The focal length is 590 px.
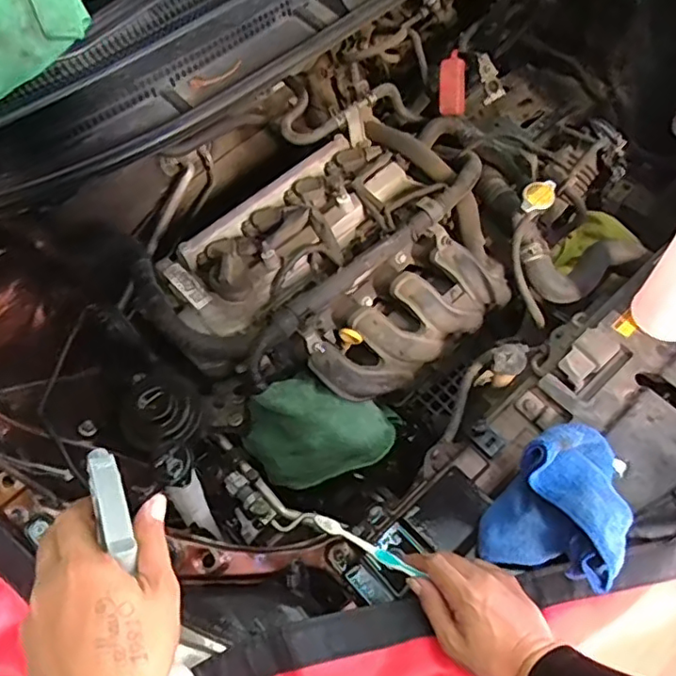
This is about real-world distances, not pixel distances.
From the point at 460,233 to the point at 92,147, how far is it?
1.676 ft

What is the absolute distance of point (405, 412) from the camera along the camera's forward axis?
100.1cm

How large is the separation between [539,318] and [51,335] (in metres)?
0.634

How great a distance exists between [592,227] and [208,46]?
0.758m

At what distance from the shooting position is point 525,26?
3.531 ft

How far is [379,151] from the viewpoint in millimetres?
886

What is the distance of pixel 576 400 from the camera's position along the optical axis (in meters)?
0.722

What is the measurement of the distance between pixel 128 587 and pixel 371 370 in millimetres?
495

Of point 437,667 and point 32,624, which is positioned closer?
point 32,624

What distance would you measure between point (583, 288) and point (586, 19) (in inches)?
20.21

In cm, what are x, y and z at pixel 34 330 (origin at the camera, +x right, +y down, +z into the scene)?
(-37.4, -0.9, 73.1)

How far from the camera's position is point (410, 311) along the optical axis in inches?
32.55

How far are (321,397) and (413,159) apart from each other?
38.2 cm

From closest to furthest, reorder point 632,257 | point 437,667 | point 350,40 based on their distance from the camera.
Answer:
point 437,667
point 632,257
point 350,40

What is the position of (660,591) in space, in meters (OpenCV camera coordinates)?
(0.349, 0.275, 0.642)

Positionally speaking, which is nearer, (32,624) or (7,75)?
(32,624)

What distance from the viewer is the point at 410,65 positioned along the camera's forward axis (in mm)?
1101

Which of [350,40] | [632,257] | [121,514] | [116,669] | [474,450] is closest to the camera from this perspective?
[116,669]

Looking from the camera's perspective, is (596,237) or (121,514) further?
(596,237)

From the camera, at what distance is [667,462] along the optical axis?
67.9 cm

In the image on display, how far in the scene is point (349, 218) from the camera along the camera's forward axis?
0.848 meters

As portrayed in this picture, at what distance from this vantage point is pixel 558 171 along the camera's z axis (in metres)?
0.834

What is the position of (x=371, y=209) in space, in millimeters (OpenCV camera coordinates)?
(47, -182, 842)
